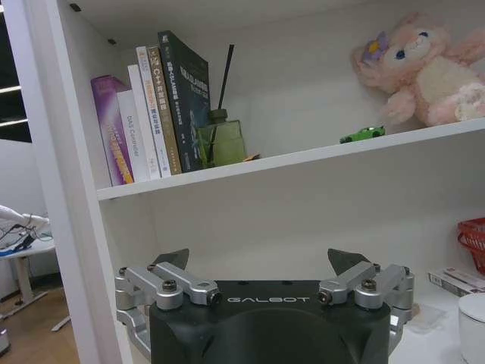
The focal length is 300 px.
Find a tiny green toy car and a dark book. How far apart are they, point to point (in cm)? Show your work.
Tiny green toy car: at (367, 132), depth ~ 55.6 cm
Dark book: at (186, 70), depth ~ 58.7 cm
Difference in the image plane ~ 36.9 cm
Depth difference = 58.7 - 55.6 = 3.1 cm
Distance = sqrt(difference in the image plane**2 + depth difference**2) = sqrt(36.9**2 + 3.1**2) = 37.0 cm
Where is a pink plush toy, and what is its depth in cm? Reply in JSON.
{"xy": [413, 64], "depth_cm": 61.3}
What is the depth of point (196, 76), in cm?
63.9
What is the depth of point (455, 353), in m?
0.451
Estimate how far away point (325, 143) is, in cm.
71.8
